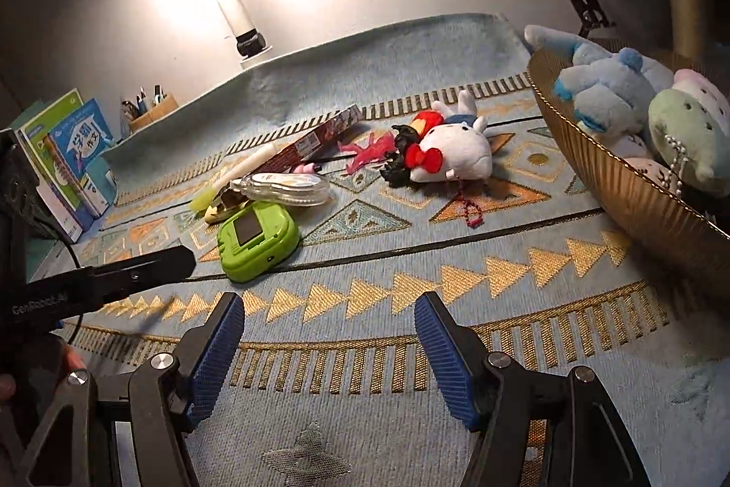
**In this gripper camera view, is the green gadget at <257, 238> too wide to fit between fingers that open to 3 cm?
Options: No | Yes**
Yes

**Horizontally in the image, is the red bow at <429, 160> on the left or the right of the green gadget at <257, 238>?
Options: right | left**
right

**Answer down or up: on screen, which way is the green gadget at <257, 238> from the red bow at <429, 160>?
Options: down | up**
down

